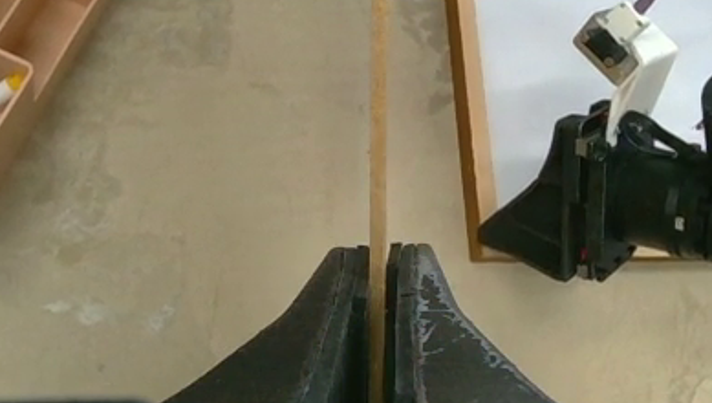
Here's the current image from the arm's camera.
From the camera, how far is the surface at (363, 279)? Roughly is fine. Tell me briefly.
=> Maybe 12 cm.
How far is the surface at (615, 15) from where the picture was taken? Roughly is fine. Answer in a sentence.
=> That's 43 cm.
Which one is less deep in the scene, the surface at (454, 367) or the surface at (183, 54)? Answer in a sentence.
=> It looks like the surface at (454, 367) is nearer.
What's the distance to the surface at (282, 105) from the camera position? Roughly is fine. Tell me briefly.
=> Around 53 cm.
